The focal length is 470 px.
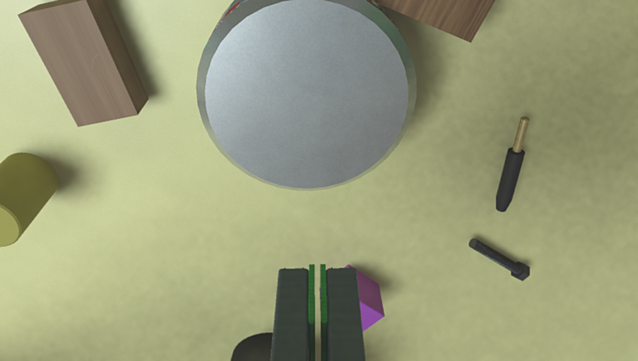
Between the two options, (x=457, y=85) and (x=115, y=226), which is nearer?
(x=457, y=85)

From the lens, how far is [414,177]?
0.239m

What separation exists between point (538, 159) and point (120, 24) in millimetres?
205

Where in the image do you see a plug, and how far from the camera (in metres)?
(511, 168), 0.229 metres

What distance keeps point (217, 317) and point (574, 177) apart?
22.1cm

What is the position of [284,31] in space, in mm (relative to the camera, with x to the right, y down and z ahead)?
(-12, -52, 162)

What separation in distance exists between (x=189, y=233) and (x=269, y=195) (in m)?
0.051

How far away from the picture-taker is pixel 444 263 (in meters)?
0.273

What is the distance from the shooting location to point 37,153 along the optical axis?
224mm

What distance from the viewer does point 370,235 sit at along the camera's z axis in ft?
0.850

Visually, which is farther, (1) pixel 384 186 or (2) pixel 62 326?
(2) pixel 62 326

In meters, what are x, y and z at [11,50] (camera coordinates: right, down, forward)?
(-0.130, -0.055, 0.197)

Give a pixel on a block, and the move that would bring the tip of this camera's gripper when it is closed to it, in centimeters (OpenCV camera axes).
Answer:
[86, 59], offset (-9.1, -7.5, 6.2)

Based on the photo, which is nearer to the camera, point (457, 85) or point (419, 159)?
point (457, 85)

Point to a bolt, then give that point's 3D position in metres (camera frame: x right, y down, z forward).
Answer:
[501, 259], at (0.103, 0.045, 0.263)

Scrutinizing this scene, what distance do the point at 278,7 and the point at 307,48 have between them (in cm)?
1.7

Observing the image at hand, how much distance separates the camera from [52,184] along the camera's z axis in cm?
22.5

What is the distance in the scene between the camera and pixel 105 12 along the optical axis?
0.184 meters

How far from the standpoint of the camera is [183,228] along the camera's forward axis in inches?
9.92

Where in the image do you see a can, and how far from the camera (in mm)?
(306, 89), 174 mm

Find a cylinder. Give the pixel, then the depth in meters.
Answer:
[23,192], 0.205 meters

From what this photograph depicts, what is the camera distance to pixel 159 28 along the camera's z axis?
0.636 feet
